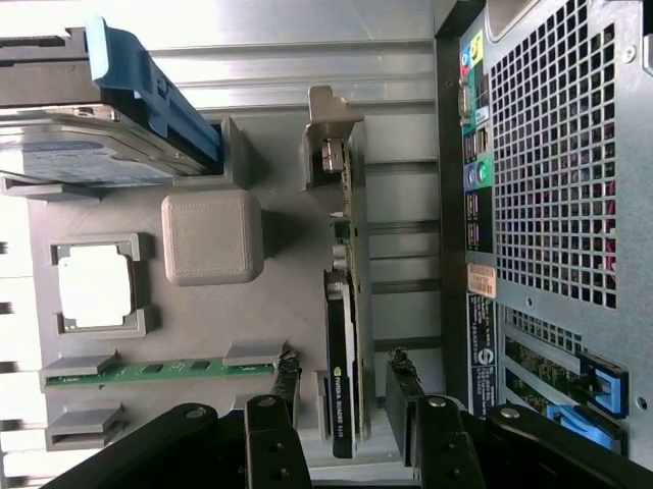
pixel (366, 436) camera distance: 221 mm.
depth at pixel (53, 36): 111 mm.
pixel (594, 157) distance from viewpoint: 138 mm.
depth reading for pixel (509, 382): 246 mm.
straight-line distance pixel (366, 436) to pixel (509, 382): 96 mm.
closer: pixel (128, 321) or pixel (621, 289): Pixel (621, 289).
estimated depth of pixel (484, 35): 215 mm.
line length pixel (621, 289) to pixel (53, 36): 186 mm.
